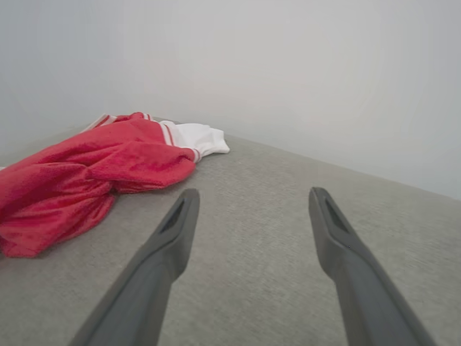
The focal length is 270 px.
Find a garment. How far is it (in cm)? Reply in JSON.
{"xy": [34, 202], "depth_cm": 23.8}
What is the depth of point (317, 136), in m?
0.509
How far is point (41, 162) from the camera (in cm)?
24.9
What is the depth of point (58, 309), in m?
0.187
